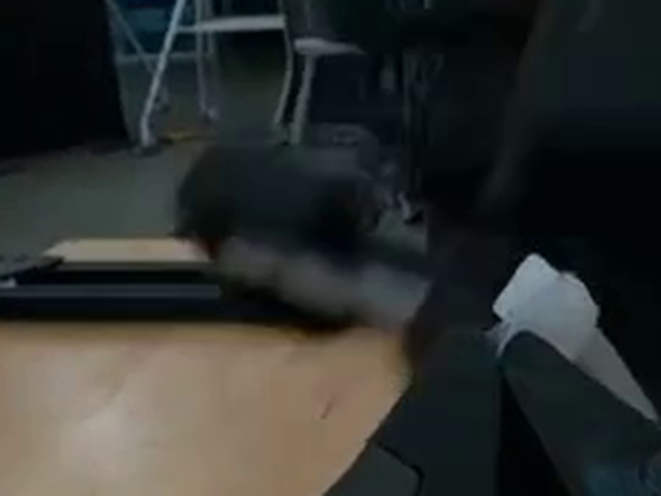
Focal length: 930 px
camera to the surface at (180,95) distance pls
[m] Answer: 4.842 m
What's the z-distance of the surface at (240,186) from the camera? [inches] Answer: 7.4 in
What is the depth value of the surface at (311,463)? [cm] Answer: 45.5 cm
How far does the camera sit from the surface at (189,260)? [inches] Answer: 28.4 in
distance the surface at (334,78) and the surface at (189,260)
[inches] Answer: 91.3 in
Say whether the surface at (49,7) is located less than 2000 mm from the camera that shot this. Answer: nope
